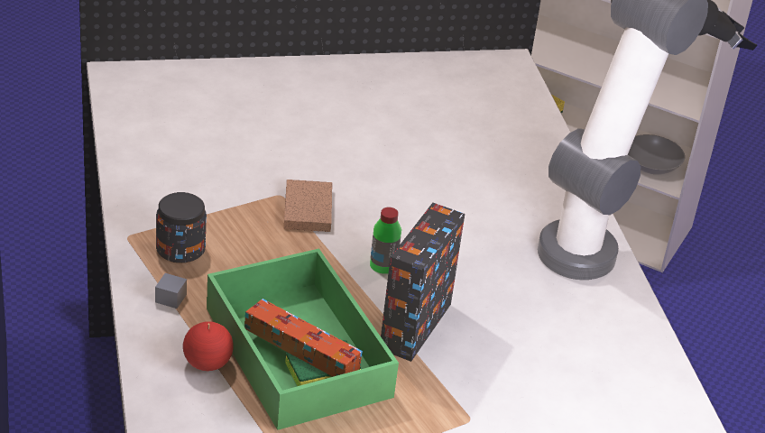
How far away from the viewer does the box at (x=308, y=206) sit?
9 feet
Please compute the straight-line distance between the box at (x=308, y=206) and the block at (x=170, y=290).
1 foot
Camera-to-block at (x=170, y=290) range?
8 feet
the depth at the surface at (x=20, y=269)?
12 feet
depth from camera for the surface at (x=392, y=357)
8 feet
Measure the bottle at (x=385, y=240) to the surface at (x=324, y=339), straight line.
1 foot
